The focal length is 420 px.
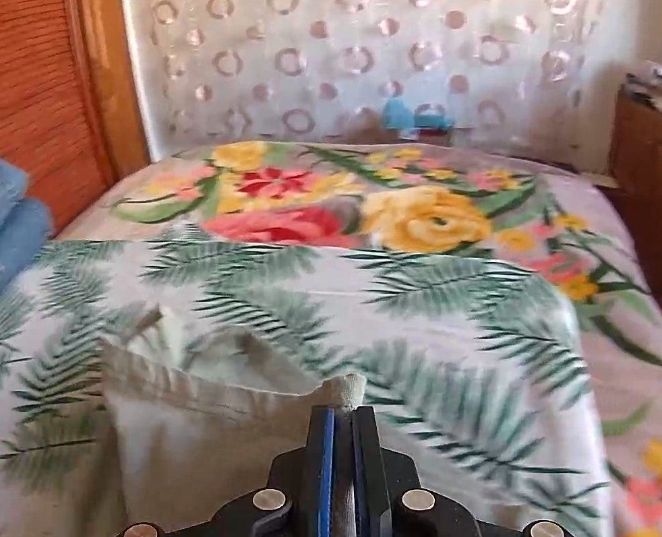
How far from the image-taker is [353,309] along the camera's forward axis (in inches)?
10.24

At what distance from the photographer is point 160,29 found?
69.80 inches

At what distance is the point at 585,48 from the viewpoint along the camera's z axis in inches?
55.45

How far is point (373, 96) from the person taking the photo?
1810 millimetres

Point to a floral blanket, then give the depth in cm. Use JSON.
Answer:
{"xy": [379, 204], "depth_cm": 93.3}

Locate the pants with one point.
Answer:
[210, 428]

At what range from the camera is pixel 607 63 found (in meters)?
1.422

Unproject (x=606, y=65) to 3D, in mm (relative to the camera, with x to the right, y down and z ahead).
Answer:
(1214, -963, 1427)

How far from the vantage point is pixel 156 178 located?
1114 mm

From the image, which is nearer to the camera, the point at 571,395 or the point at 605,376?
the point at 571,395

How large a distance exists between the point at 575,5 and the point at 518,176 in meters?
1.062

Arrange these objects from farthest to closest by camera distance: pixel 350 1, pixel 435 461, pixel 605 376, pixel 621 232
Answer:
1. pixel 350 1
2. pixel 621 232
3. pixel 605 376
4. pixel 435 461

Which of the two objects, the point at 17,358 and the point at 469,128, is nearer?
the point at 17,358

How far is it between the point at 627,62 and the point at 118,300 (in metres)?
2.102

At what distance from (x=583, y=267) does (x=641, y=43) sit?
4.985 ft

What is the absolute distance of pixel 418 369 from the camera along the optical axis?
216 mm

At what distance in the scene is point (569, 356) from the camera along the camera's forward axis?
0.709ft

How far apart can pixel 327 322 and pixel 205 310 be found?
3.28 inches

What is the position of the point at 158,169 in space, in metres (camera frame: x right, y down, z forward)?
(-0.516, -0.308, 1.170)
